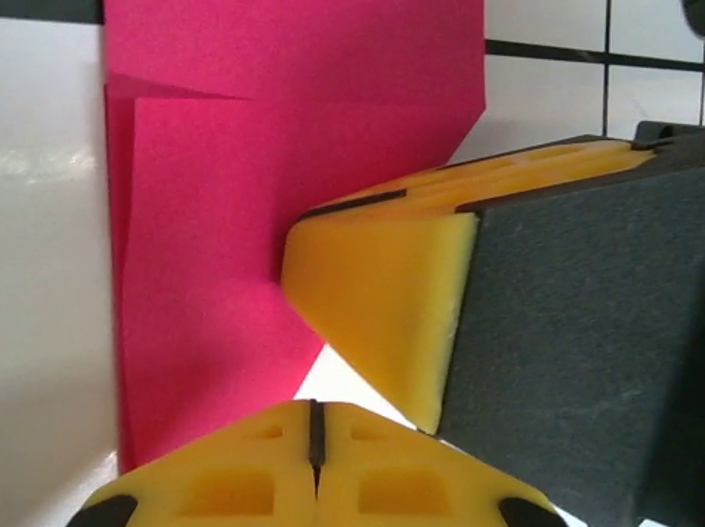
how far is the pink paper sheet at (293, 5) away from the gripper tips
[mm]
around 76 millimeters
